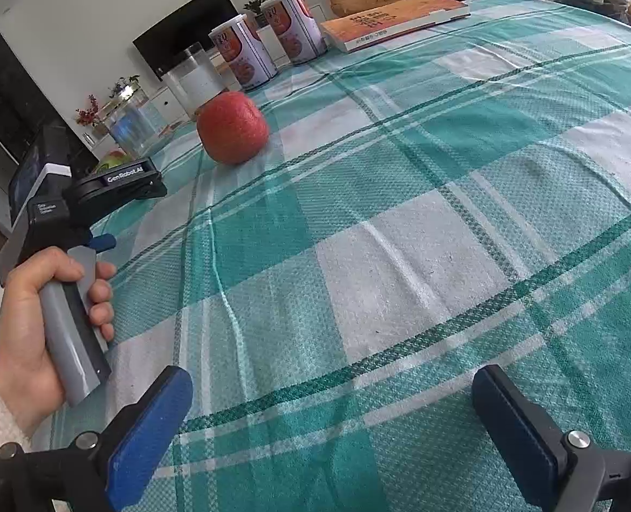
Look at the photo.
3D distance between point (279, 67) and point (326, 285):
458 mm.
point (451, 152) camera range:
188 mm.
range to point (137, 44):
2094 mm.
